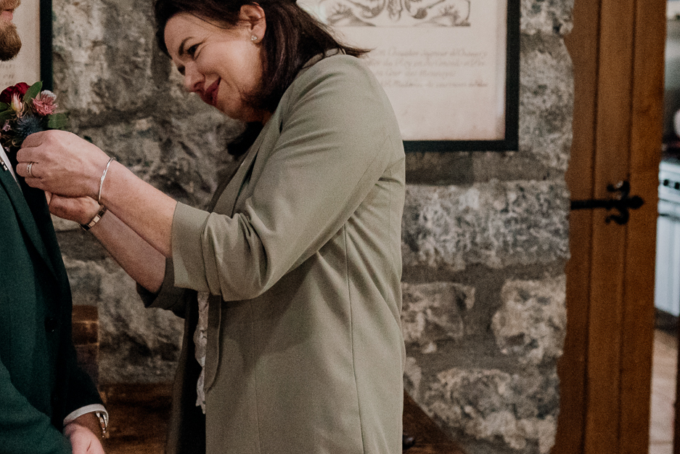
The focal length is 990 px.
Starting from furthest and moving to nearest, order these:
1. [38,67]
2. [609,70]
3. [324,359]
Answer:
[609,70] > [38,67] > [324,359]

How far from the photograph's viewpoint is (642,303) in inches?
120

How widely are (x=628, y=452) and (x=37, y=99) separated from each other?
2.27 metres

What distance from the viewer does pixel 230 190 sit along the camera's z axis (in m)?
1.55

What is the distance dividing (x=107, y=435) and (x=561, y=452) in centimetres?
165

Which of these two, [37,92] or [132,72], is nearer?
[37,92]

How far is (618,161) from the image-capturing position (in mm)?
2986

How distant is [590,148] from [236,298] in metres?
1.77

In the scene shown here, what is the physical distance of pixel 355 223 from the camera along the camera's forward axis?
59.4 inches

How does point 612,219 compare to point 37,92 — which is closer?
point 37,92

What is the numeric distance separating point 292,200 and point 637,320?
194 centimetres

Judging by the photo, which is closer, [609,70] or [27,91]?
[27,91]

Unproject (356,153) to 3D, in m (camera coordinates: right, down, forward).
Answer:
(0.02, -0.11, 1.44)

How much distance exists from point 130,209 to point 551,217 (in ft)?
4.14

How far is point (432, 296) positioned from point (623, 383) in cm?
99

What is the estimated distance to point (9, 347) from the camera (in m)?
1.29

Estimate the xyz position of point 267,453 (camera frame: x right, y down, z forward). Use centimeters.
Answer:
(-11, 33, 149)

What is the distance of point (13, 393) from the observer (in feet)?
4.02

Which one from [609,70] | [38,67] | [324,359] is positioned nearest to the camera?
[324,359]

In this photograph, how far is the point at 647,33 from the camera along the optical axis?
116 inches

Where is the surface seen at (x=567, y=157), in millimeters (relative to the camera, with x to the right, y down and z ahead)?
(530, -165, 2405)

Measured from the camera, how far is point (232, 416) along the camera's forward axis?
1.51 meters

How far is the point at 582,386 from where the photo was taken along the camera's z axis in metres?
3.04
